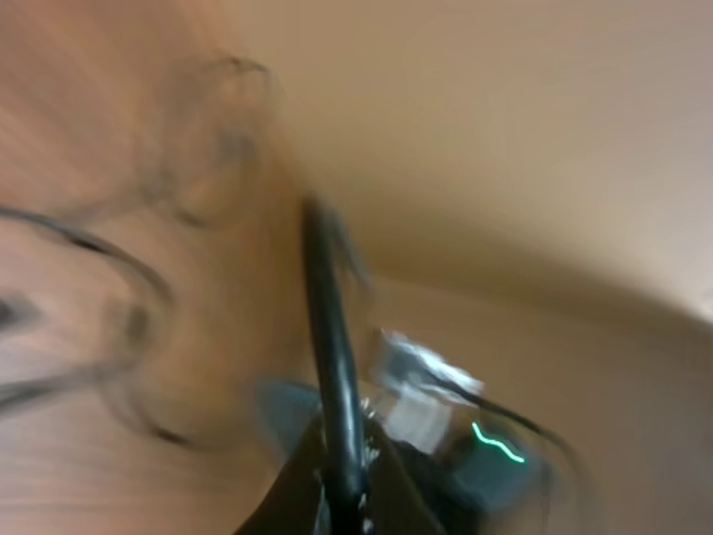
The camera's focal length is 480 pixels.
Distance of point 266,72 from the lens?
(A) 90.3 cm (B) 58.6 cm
B
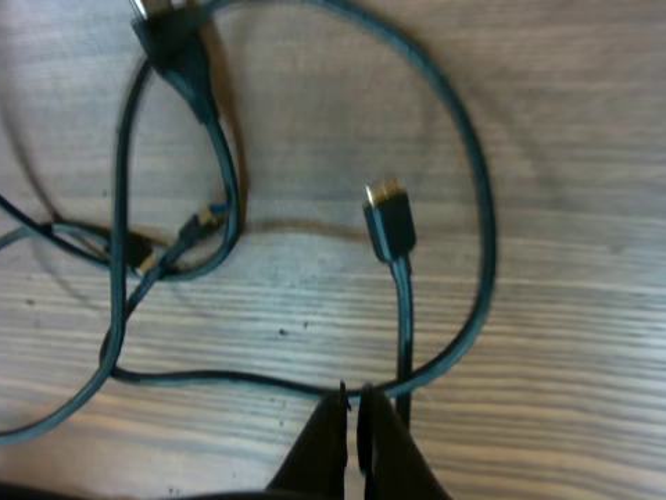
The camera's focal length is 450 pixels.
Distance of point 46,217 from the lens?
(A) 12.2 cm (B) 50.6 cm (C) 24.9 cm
C
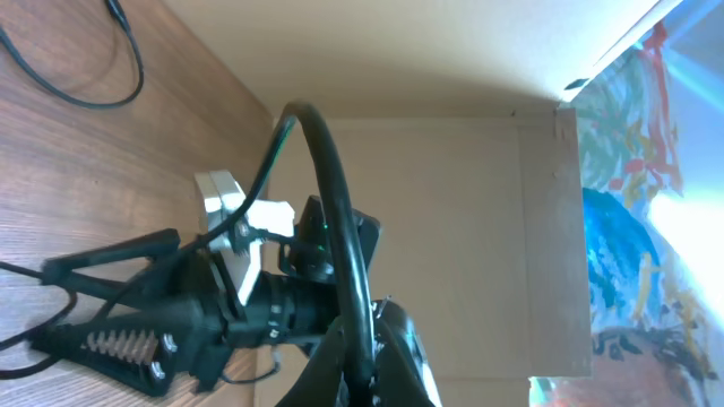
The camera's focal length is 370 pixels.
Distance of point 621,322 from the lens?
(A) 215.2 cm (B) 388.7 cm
A
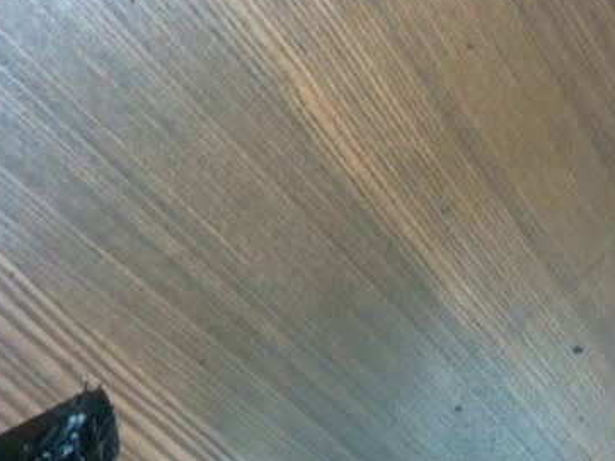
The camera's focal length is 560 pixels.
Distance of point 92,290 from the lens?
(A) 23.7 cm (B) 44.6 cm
A
